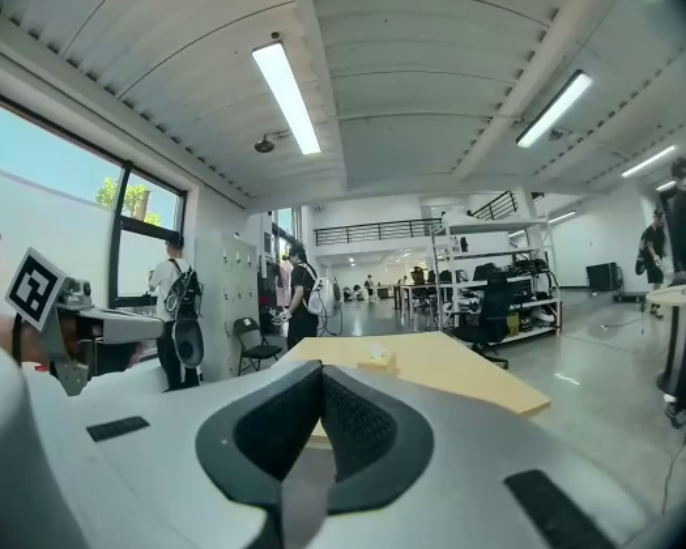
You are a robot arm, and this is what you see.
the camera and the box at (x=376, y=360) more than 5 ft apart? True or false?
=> false
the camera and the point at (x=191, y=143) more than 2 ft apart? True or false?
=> true
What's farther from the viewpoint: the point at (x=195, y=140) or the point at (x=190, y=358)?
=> It's the point at (x=195, y=140).
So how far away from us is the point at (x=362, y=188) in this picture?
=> I'd say 9.8 ft.
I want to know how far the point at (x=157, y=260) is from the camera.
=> I'd estimate 5.8 ft.
